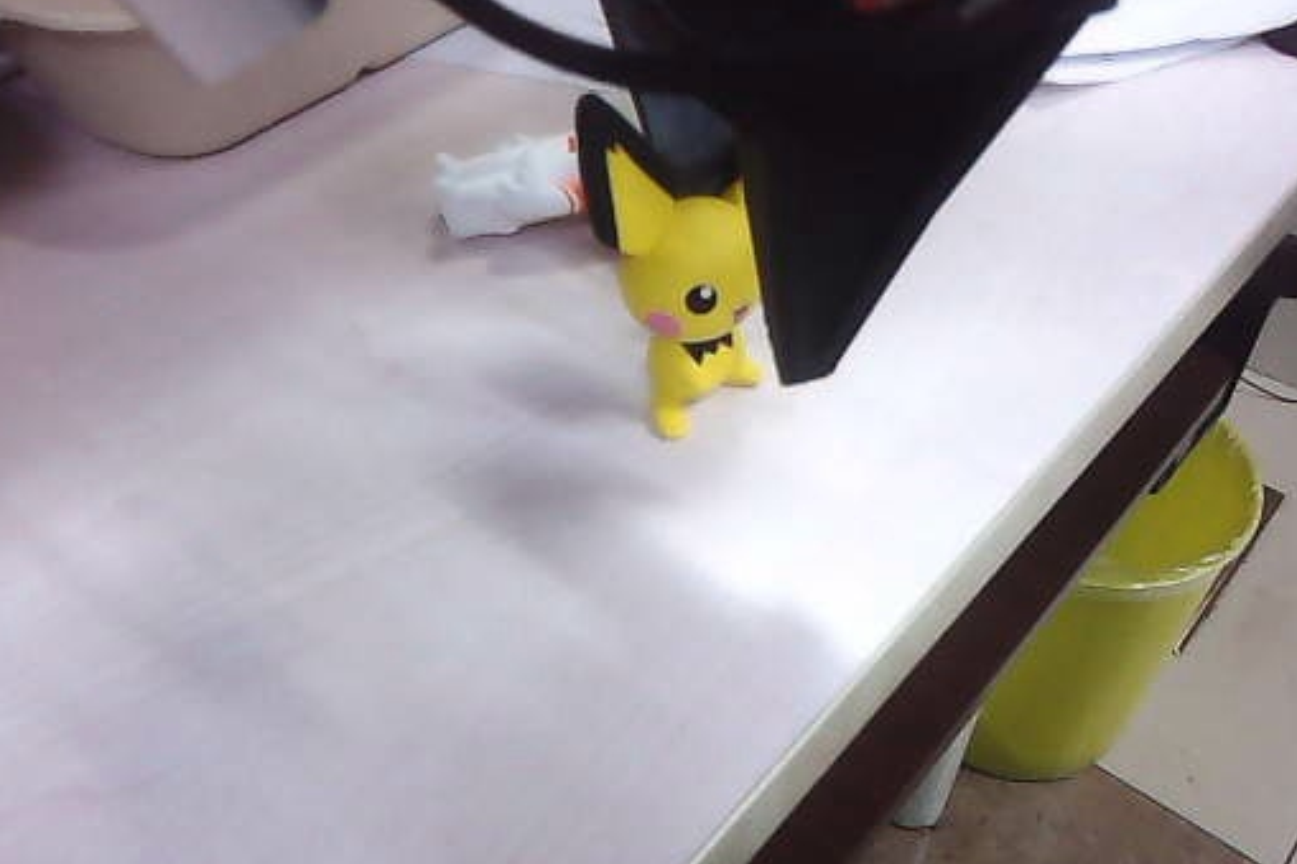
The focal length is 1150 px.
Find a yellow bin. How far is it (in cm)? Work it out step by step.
Position in the image: (1056, 709)
Opposite edges: (1006, 775), (1249, 458)
Size in the image = √((1249 − 1006)² + (775 − 458)²) = 399 px
Physical size ≈ 32.9 cm
Depth = focal length × physical size ÷ size in the image = 1150 × 32.9 ÷ 399 = 94.8 cm
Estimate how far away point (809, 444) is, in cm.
25.5
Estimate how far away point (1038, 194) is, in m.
0.32
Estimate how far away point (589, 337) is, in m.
0.28
